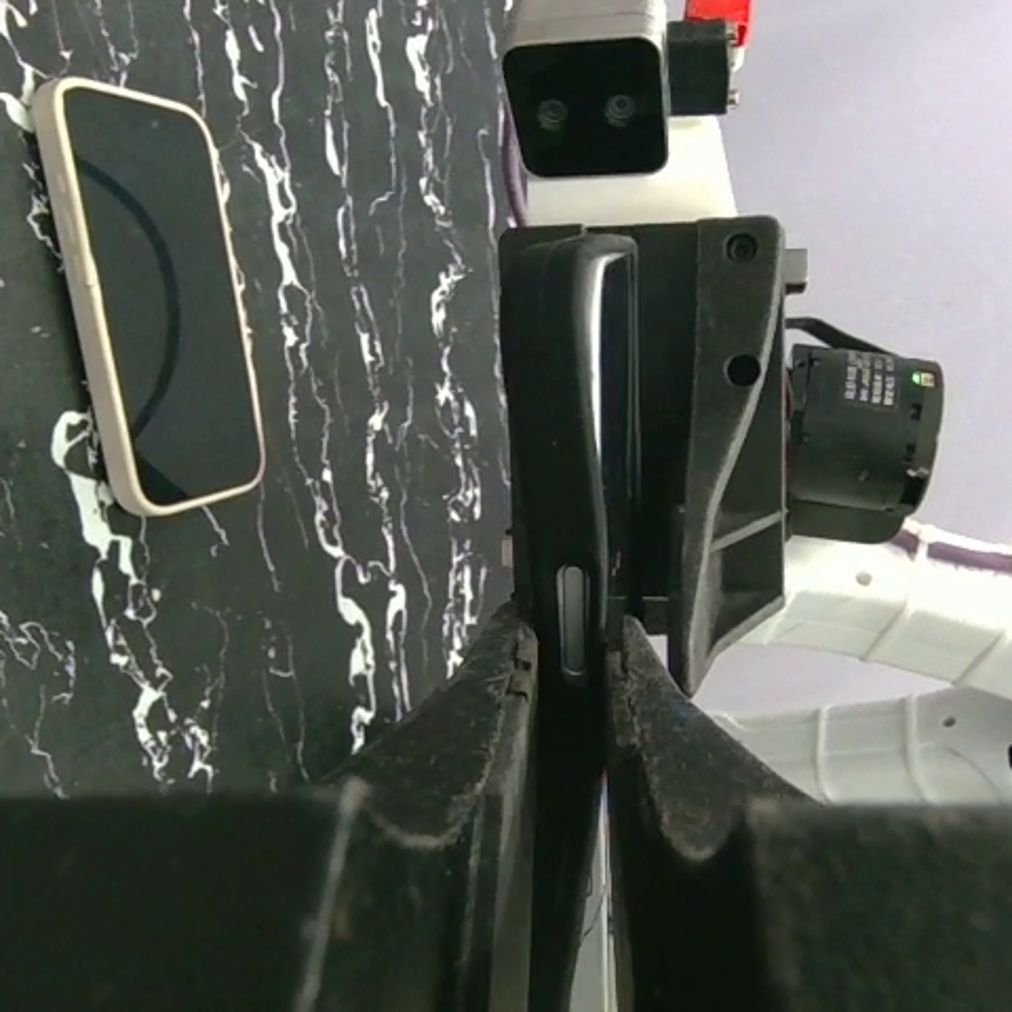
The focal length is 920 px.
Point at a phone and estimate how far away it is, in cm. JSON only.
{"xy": [131, 169], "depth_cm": 32.3}
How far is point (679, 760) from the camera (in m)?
0.08
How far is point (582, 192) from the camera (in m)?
0.25
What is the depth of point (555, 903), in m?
0.12
